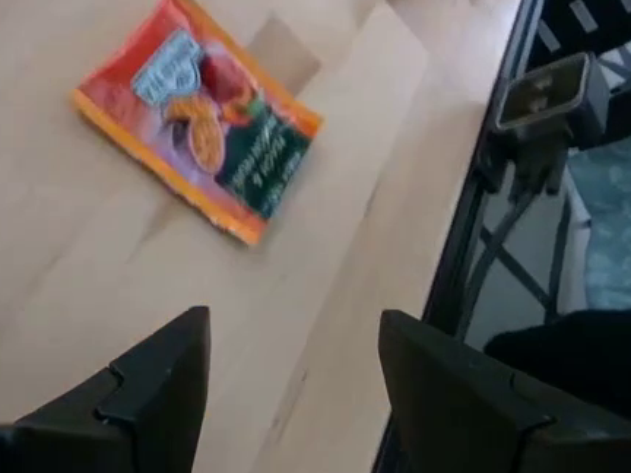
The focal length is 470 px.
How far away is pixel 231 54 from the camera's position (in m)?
0.176

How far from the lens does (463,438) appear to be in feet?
0.245

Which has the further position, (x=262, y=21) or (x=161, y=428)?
(x=262, y=21)

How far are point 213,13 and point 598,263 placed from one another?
2.478 m

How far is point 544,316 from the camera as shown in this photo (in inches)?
83.00

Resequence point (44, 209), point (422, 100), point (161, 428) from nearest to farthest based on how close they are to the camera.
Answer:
point (161, 428), point (44, 209), point (422, 100)

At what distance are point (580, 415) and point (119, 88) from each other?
144 mm

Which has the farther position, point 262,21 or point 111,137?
point 262,21

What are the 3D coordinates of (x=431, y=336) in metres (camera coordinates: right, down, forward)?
(0.022, 0.019, 0.093)

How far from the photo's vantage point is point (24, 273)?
11.9cm

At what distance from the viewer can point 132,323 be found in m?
0.135

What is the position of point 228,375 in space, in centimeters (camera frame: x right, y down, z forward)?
(-2.9, 4.6, 15.2)

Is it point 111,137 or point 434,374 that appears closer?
point 434,374

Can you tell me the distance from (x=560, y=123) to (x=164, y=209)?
203mm

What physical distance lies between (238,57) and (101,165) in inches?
2.77

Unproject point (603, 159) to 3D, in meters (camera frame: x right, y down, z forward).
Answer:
(1.326, -0.353, 2.354)

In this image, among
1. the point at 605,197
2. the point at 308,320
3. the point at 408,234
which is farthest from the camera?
the point at 605,197

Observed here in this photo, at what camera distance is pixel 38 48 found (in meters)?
0.134

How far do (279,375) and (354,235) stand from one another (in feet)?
0.224

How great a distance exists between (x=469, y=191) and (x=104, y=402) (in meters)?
0.235

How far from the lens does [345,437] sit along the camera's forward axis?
0.178m

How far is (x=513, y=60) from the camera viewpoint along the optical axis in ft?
1.084

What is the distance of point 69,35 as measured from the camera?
0.140m
